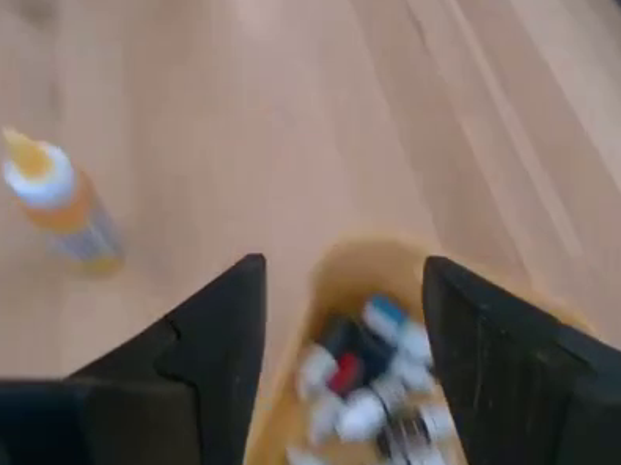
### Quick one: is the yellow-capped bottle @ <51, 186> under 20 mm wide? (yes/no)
no

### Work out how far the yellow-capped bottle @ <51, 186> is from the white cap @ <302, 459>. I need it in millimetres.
180 mm

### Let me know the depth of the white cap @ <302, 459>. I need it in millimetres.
254 mm

